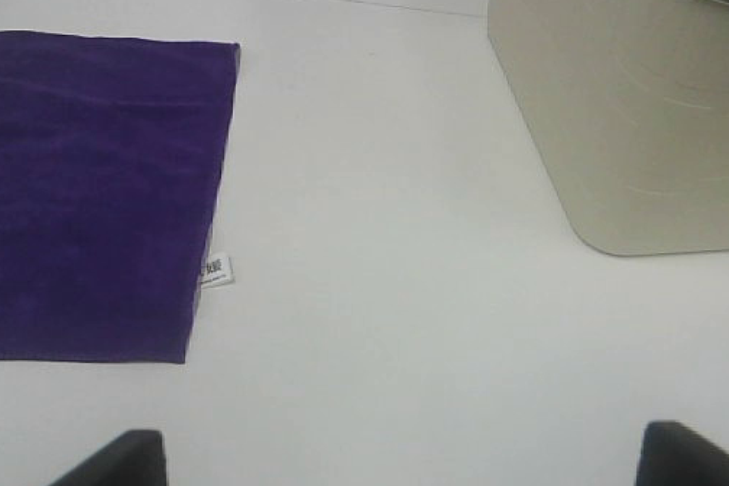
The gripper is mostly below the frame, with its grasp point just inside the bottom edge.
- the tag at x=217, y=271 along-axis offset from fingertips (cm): 32.7
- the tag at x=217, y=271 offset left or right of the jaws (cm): left 10.6
